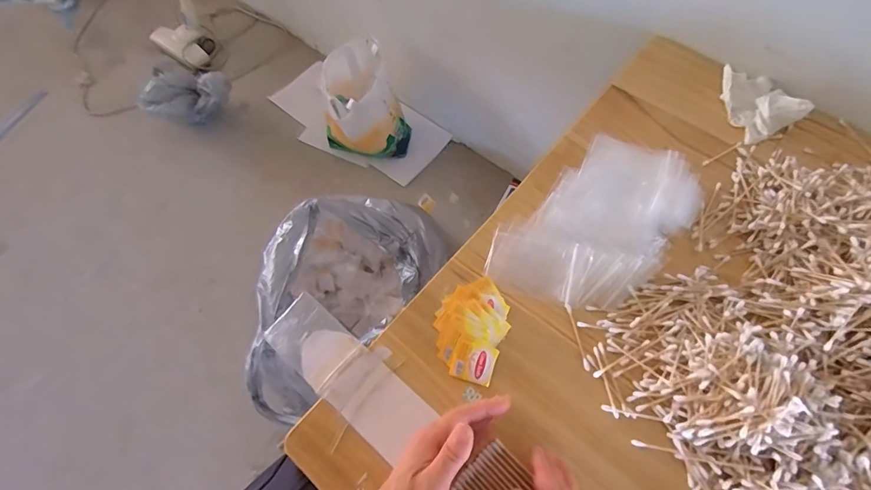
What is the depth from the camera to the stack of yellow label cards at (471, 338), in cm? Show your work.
Edges: (484, 277), (484, 386)
Real span across the view ≈ 12.4 cm
Span in the image = 386 - 277 = 109 px
Focal length ≈ 430 px
Depth = focal length · real span / span in the image = 430 · 12.4 / 109 = 48.9 cm
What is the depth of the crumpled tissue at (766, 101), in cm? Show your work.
Edges: (723, 67), (807, 114)
Real span across the view ≈ 14.0 cm
Span in the image = √((807 - 723)² + (114 - 67)²) = 96 px
Depth = focal length · real span / span in the image = 430 · 14.0 / 96 = 62.7 cm
